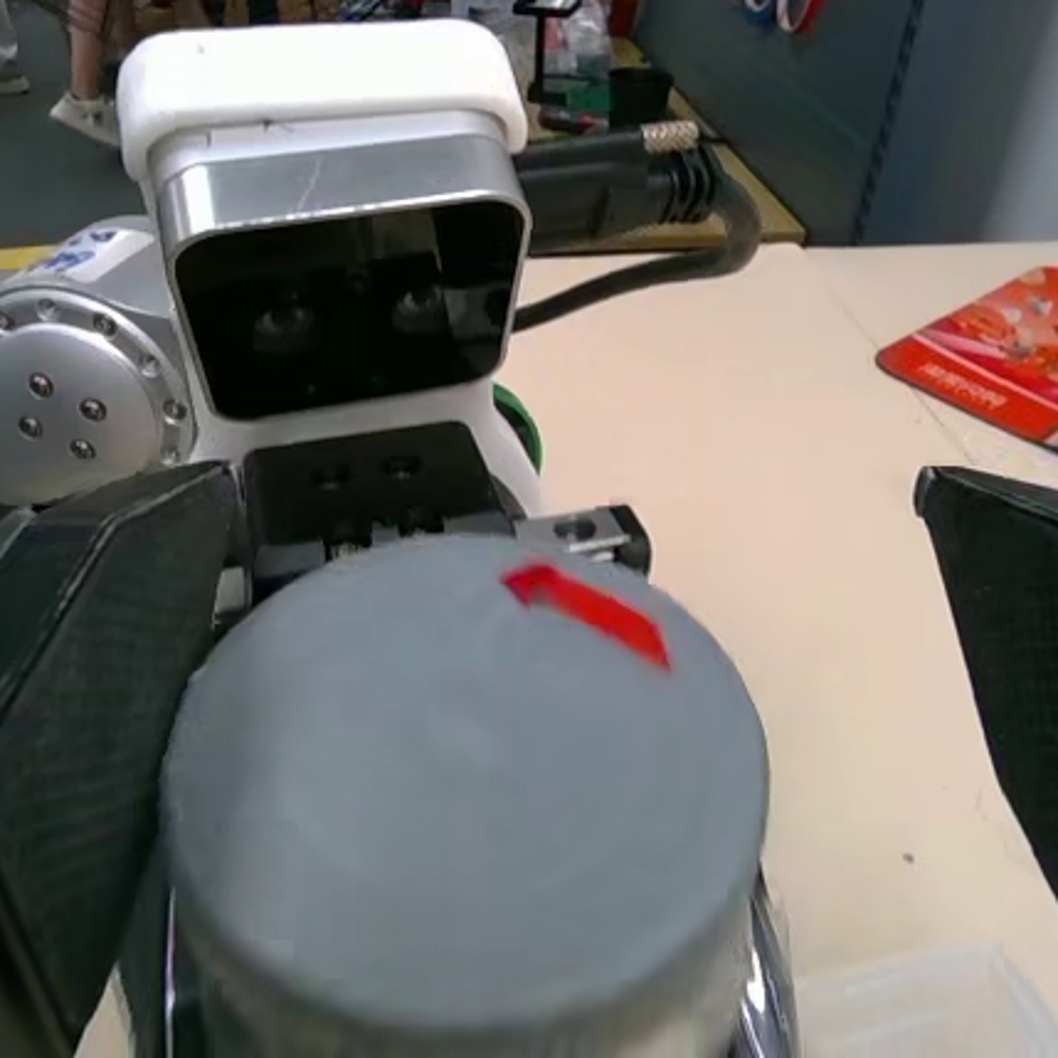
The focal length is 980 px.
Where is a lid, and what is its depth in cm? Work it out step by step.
Pixel: (472, 787)
Endpoints: (164, 797), (765, 797)
Size in the image = 765 - 164 = 601 px
Real size ~ 4.5 cm
Distance from the camera = focal length * real size / size in the image = 980 * 4.5 / 601 = 7.3 cm
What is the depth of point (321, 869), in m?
0.066
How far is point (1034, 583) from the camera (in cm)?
8.1
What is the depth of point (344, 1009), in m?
0.060
